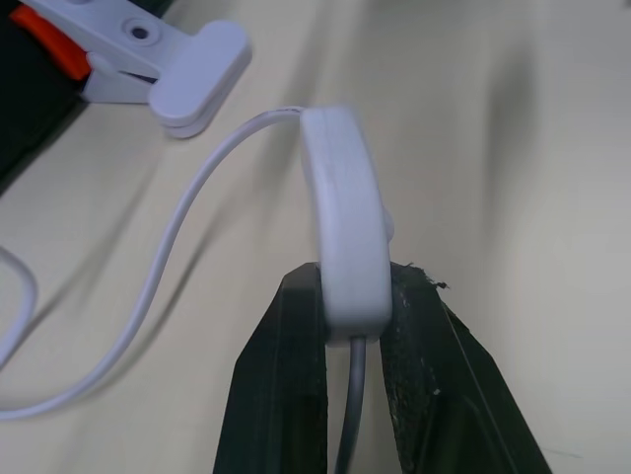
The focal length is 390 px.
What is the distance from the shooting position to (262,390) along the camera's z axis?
2.44 inches

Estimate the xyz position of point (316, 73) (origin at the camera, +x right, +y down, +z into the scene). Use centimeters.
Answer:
(0.1, -8.2, 19.3)

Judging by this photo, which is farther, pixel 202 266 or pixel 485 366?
pixel 202 266

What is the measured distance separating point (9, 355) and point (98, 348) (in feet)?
0.14

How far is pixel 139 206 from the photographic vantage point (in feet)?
0.59

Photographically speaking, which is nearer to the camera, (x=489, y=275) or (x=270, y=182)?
(x=489, y=275)

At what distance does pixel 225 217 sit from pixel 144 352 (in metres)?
0.06

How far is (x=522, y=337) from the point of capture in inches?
4.40

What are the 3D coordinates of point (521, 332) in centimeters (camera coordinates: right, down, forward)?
(6.0, 2.7, 11.2)

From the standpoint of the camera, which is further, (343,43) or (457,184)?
(343,43)

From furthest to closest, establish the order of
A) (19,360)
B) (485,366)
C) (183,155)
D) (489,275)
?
(183,155), (19,360), (489,275), (485,366)

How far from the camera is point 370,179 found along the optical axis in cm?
8.1

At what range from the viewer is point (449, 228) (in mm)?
134

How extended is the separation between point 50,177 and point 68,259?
0.204 feet

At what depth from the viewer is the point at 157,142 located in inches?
7.88

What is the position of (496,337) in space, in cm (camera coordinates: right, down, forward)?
(5.3, 2.9, 11.3)

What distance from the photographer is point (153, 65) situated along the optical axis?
0.20 metres

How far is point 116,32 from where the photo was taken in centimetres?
19.3

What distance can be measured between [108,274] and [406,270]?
13.5 centimetres

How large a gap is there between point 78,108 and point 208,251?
0.15 metres

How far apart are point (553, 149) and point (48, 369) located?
0.675 ft

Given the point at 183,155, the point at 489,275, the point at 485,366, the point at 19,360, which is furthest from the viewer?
the point at 183,155

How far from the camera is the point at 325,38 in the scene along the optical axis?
20.5 centimetres
